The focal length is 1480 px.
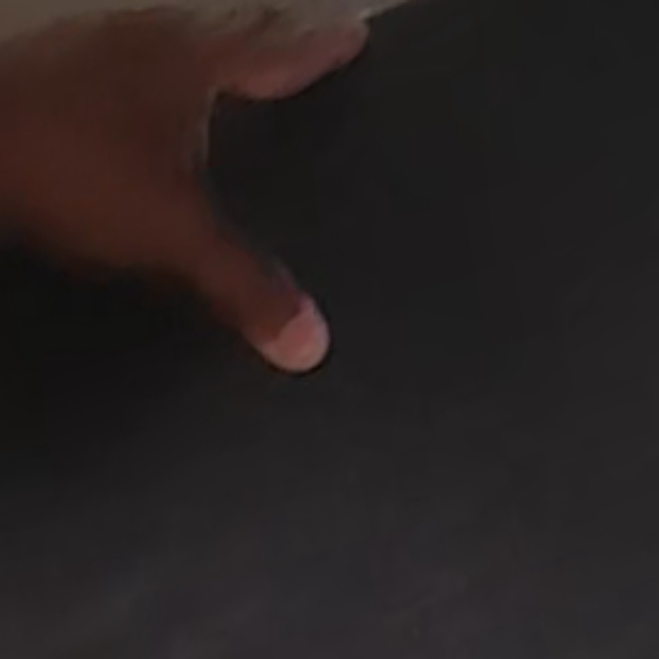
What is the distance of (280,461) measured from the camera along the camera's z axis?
1.415 ft

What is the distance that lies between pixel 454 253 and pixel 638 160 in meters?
0.066

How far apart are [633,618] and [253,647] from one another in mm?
108

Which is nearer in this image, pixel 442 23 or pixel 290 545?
pixel 290 545

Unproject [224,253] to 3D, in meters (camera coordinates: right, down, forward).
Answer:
(-0.031, -0.022, 0.433)

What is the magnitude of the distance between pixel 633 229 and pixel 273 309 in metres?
0.116

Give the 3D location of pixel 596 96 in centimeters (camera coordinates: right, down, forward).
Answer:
(8.6, -7.5, 47.6)

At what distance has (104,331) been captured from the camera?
42.3cm

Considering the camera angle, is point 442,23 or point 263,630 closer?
point 263,630

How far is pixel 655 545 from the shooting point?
429mm

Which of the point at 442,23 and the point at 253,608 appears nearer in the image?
the point at 253,608

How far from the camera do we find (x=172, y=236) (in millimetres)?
425

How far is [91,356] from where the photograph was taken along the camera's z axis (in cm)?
42.2

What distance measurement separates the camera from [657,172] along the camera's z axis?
46.4 cm

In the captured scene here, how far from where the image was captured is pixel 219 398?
43.1 centimetres

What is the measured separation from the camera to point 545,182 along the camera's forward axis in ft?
1.525

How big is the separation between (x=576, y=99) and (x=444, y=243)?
6.8 centimetres

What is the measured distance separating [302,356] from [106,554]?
3.18 inches

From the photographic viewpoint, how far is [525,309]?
45.2 centimetres

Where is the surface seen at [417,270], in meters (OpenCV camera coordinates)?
(0.027, -0.018, 0.454)

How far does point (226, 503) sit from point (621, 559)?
115 mm
